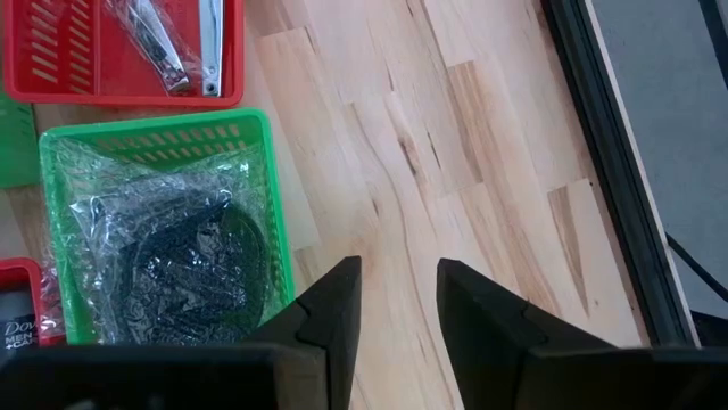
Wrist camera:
Should you shift left or right to be lined up with the green basket at (163, 142)? left
Quick one: in the hand's frame, is the red basket at (76, 63) up or down from the tool line, and how far? Report lengths in m. 0.059 up
Are my fingertips within 0.2 m of the black frame rail at (645, 268)? Write 1 for yes and 0 for no. 0
